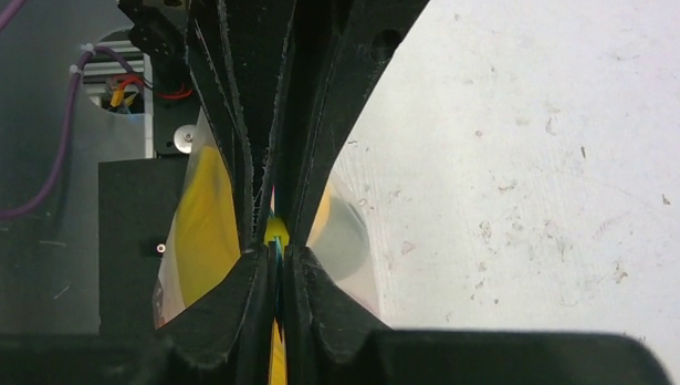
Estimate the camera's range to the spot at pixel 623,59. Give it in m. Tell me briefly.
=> Its depth is about 0.558 meters.
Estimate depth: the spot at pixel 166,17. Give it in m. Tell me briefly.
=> Roughly 0.339 meters from the viewpoint.
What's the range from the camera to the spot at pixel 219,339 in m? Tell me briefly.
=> The spot at pixel 219,339 sits about 0.074 meters away.
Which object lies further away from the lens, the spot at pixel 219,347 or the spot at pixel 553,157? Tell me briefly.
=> I'd go with the spot at pixel 553,157.
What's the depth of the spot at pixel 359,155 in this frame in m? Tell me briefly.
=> It's roughly 0.480 meters from the lens.
